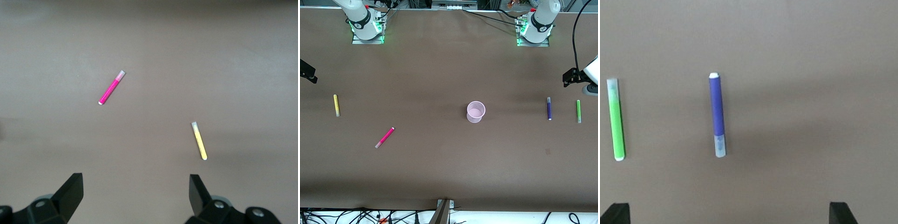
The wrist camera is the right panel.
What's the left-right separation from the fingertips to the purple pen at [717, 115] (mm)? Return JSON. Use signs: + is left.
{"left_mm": 43}
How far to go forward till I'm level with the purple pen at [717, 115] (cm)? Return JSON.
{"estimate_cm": 35.3}
